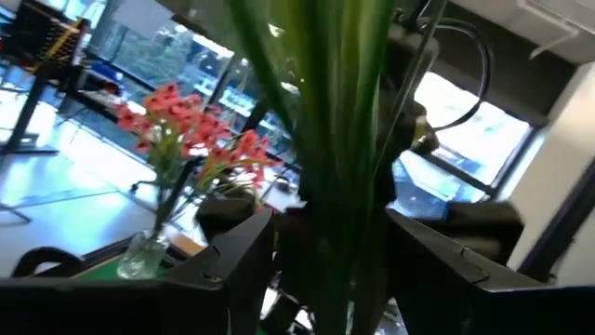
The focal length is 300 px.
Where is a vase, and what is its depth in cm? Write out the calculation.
Position in the image: (143, 256)
Endpoints: (128, 248), (159, 263)
Apparent span = sqrt((159 - 128)^2 + (263 - 248)^2) = 34 px
Actual span ≈ 6.4 cm
Depth = focal length * actual span / apparent span = 300 * 6.4 / 34 = 56.5 cm
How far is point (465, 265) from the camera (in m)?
0.065
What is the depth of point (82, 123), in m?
3.264
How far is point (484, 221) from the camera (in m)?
0.155
